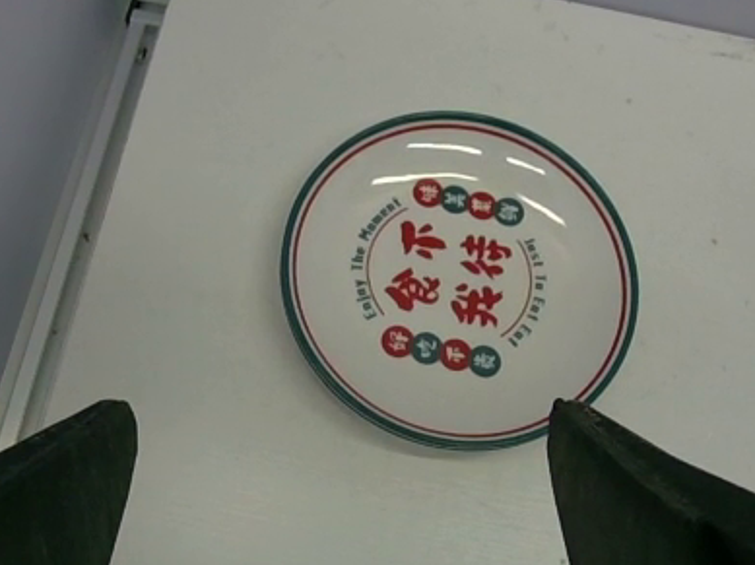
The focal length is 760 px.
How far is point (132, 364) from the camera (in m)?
0.409
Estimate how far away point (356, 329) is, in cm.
41.5
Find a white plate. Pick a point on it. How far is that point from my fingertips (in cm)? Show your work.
Where the fingertips would meet: at (338, 418), depth ≈ 14.9 cm
White plate: at (460, 280), depth ≈ 43.1 cm
Forward = object depth - fingertip depth = 43.1 - 14.9 = 28.2 cm
Right of the fingertips ≈ 5.8 cm
Down from the fingertips ≈ -4.7 cm
Straight-line distance = √(forward² + right² + down²) = √(28.2² + 5.8² + (-4.7)²) = 29.2 cm
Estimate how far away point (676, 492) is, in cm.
9.5
